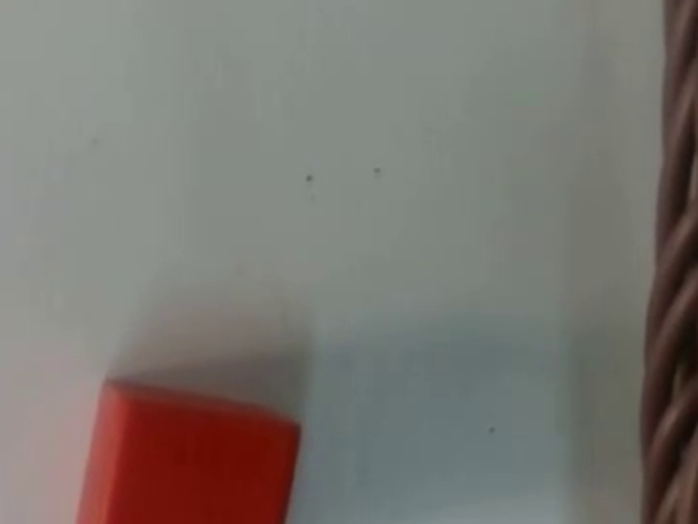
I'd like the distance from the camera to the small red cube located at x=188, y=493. Close to 18.5 cm.
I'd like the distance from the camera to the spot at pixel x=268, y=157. Close to 21.3 cm.
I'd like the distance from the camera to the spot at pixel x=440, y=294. Close to 22.3 cm.
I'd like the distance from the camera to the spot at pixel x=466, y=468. Close to 22.5 cm.
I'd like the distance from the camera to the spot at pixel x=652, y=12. Close to 23.9 cm.
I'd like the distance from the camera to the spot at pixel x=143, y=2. Close to 20.7 cm.
